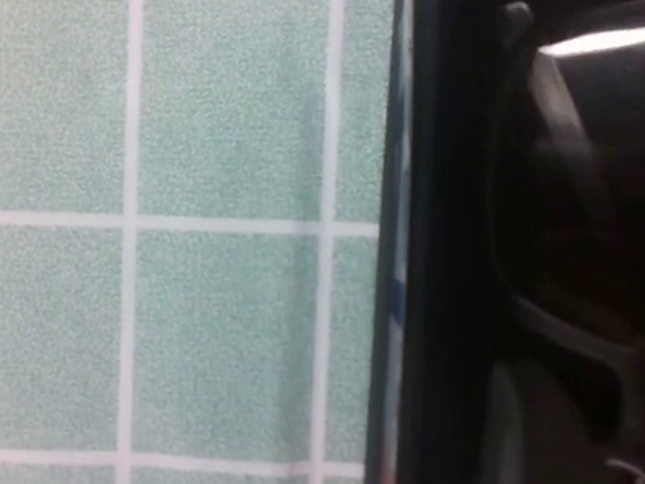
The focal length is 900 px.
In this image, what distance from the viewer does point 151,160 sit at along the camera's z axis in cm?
19.6

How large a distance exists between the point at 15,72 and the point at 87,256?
0.144 feet

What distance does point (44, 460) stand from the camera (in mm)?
192

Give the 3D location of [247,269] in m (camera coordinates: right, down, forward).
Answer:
(-0.016, 0.006, 0.193)

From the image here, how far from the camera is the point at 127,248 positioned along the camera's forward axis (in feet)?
0.639

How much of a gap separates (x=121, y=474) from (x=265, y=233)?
6.0 centimetres

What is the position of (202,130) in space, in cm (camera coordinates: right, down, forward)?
(-2.6, -2.4, 19.6)

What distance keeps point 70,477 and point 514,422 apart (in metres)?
0.127

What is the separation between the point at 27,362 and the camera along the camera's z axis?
193 millimetres

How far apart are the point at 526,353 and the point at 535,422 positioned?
6.2 cm

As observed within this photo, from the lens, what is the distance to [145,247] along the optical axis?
195 mm

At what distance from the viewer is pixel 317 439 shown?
19.0 cm

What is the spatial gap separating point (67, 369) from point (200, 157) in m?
0.054

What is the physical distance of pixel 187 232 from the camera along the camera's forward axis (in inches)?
7.67

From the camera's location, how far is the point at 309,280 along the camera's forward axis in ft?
0.630

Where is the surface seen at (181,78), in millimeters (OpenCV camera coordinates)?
(-31, -36, 197)

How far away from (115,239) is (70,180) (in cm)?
1.6

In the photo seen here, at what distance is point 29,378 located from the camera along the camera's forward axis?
7.59 inches
